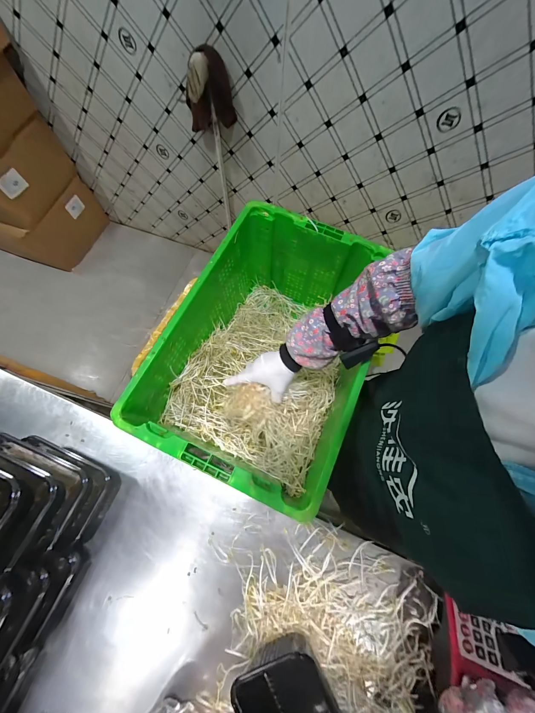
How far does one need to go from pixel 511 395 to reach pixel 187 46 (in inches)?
45.82

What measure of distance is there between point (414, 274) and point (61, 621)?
75.3 centimetres

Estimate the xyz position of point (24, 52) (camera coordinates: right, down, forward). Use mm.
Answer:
(-854, -1066, 951)

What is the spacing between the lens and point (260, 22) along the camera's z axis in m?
0.682

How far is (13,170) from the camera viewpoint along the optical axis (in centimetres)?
112.6

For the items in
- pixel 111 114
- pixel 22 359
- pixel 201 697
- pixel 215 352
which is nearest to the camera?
pixel 201 697

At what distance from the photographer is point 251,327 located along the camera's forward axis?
0.831m

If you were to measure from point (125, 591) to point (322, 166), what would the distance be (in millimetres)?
1324

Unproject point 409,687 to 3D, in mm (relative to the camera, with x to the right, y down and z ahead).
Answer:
(221, 515, 421)

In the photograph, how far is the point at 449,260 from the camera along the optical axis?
277mm

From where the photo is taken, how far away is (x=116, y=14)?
76.0cm

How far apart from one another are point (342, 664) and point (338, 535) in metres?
0.167

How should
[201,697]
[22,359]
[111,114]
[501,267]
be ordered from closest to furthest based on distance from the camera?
1. [501,267]
2. [201,697]
3. [111,114]
4. [22,359]

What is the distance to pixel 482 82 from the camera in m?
0.728

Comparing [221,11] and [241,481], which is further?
[221,11]

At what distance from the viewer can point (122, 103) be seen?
3.312ft

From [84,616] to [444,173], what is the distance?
1465 millimetres

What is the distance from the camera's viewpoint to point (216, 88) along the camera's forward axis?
0.826m

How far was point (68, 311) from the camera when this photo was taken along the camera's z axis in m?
1.362

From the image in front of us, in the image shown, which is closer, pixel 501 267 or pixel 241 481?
pixel 501 267

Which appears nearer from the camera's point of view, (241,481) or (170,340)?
(241,481)

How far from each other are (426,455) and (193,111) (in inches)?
48.18

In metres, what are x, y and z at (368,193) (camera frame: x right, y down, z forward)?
(0.397, -0.639, 1.062)
